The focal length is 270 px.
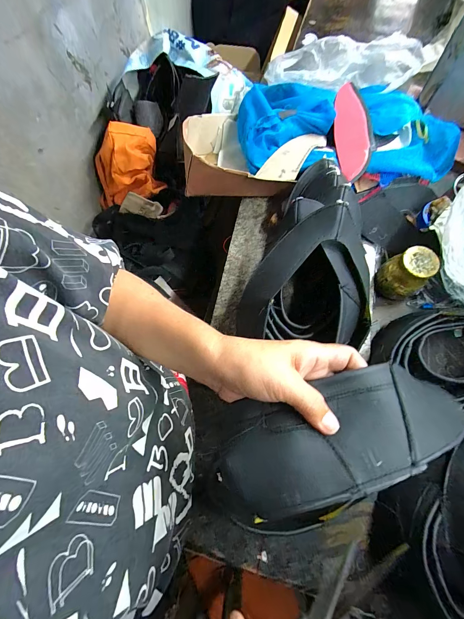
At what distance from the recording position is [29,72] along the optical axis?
1.802 ft

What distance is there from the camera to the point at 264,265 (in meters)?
0.387

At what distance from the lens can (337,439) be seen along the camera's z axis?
20.3cm

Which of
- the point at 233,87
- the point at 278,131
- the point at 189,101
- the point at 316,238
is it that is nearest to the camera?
the point at 316,238

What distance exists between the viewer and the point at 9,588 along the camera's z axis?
15.4 centimetres

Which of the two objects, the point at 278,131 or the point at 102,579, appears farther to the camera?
the point at 278,131

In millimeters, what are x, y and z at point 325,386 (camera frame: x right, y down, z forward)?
(78, 64, 221)

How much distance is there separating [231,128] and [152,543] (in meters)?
0.702

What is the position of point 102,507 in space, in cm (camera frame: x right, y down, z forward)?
(-10.7, 16.3, 22.3)

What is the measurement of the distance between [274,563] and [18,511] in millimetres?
370

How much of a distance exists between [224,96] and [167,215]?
0.326 meters

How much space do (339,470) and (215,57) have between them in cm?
89.5

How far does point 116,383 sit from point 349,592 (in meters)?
0.423

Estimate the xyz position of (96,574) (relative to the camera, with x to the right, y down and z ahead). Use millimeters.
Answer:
(-102, 200, 204)

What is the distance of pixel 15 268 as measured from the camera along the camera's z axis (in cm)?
18.5

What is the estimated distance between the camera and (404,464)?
0.189m

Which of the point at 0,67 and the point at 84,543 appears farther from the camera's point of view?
the point at 0,67

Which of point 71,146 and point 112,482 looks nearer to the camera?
point 112,482

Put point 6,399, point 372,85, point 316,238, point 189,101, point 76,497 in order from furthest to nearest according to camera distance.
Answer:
point 189,101, point 372,85, point 316,238, point 76,497, point 6,399

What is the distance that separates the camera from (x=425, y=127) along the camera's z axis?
48.7 centimetres

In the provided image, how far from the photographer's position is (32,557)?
0.546 ft

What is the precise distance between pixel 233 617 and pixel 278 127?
2.046 ft

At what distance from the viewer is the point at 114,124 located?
67.5cm
